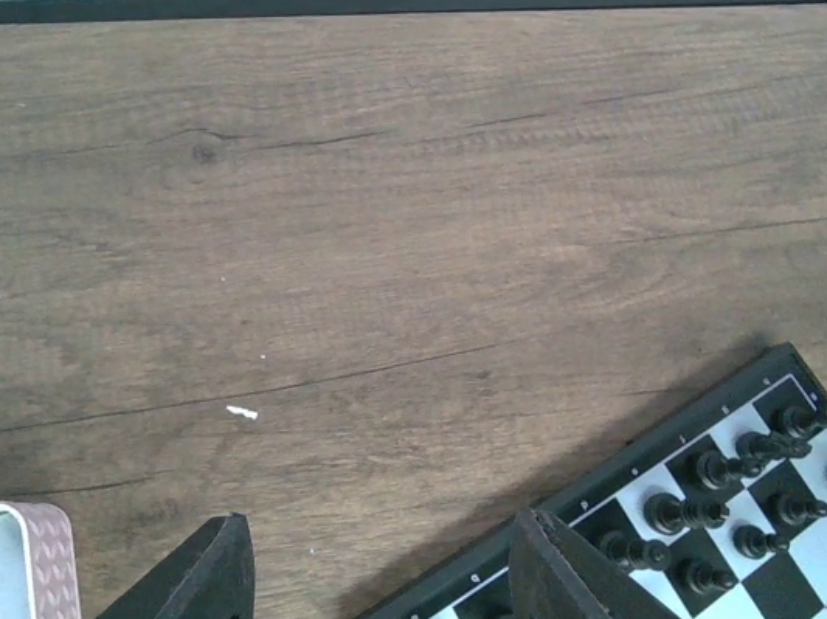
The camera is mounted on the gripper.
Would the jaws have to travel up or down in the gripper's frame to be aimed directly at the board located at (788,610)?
In the gripper frame, pointing straight at the board located at (788,610) requires the gripper to move down.

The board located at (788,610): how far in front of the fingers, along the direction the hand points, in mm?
Moving straight along its axis, the tool tip reaches the level of the board located at (788,610) after 130 millimeters.

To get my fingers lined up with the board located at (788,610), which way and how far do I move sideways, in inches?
The left-right offset of the board located at (788,610) with respect to the end effector is 8 inches to the right.

